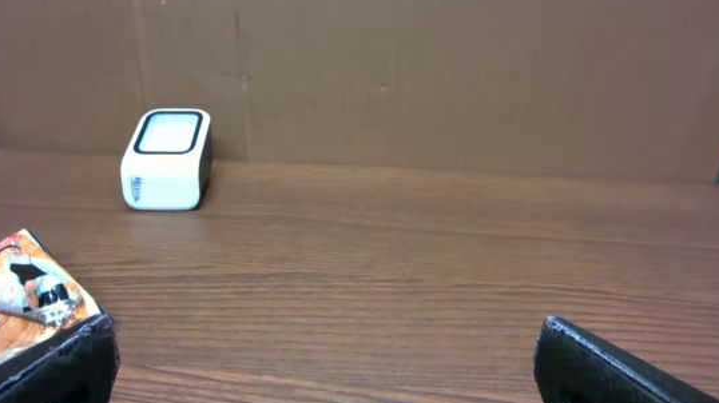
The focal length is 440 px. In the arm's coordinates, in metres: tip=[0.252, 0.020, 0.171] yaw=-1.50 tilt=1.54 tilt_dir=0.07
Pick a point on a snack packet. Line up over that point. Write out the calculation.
Snack packet: at (14, 300)
Going straight down, the gripper lands: below the image
Gap right in the image ~ -0.214 m
Gap up in the image ~ 0.159 m
Image right, in the arm's axes = (cos(yaw), sin(yaw)) = (cos(-1.50), sin(-1.50)) = (0.071, -0.997)
Image up, in the arm's axes = (-sin(yaw), cos(yaw)) = (0.997, 0.071)
Move = gap right * image right + gap up * image up = -0.214 * (0.071, -0.997) + 0.159 * (0.997, 0.071) = (0.143, 0.225) m
New position = tip + move = (0.252, 0.020) + (0.143, 0.225) = (0.395, 0.245) m
Distance to move = sqrt(0.143**2 + 0.225**2) = 0.267 m
Lined up to begin with (within 0.02 m)? 0.267 >= 0.02, so no
